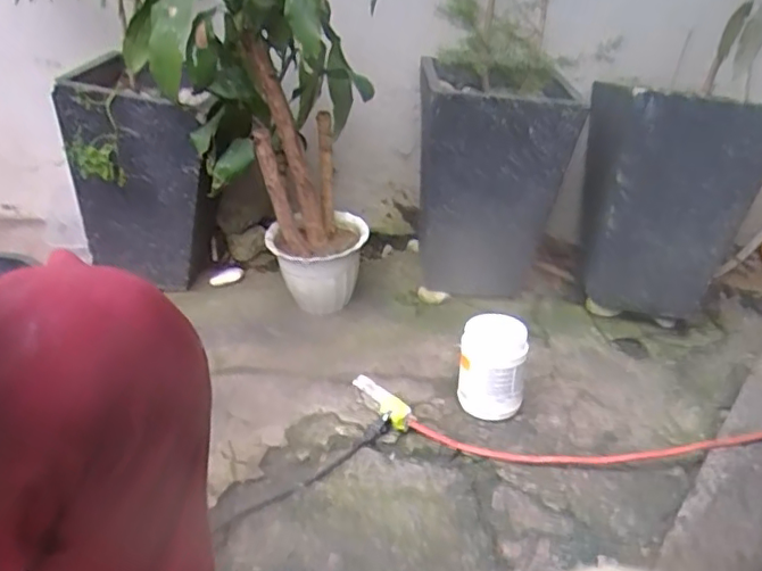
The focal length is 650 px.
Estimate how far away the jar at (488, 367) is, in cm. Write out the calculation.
Edge pixels: (498, 313), (485, 420)
True size ~ 16.8 cm
Size in the image = sqrt((498 - 485)**2 + (420 - 313)**2) = 108 px
Depth = focal length * true size / size in the image = 650 * 16.8 / 108 = 101.1 cm
